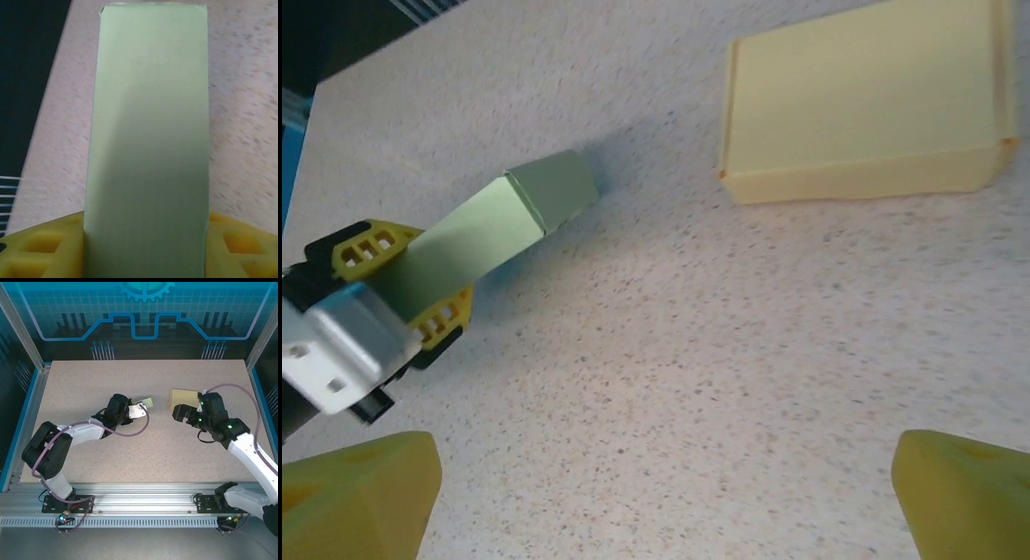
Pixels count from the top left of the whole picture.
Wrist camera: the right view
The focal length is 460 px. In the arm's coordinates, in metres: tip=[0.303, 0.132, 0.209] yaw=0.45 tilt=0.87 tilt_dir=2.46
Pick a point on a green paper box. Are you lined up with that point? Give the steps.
Green paper box: at (509, 223)
Going straight down, the gripper lands at: (819, 435)
Error right in the picture ≈ -0.141 m
Error up in the picture ≈ 0.118 m
Picture right, in the arm's axes = (cos(yaw), sin(yaw)) = (cos(0.45), sin(0.45)) = (0.900, 0.435)
Picture up, in the arm's axes = (-sin(yaw), cos(yaw)) = (-0.435, 0.900)
Move = error right × picture right + error up × picture up = -0.141 × (0.900, 0.435) + 0.118 × (-0.435, 0.900) = (-0.178, 0.045) m
New position = tip + move = (0.303, 0.132) + (-0.178, 0.045) = (0.125, 0.177) m
Length of the move = √((-0.178)² + 0.045²) = 0.184 m
Lined up (within 0.02 m)? 0.184 ≥ 0.02, so no
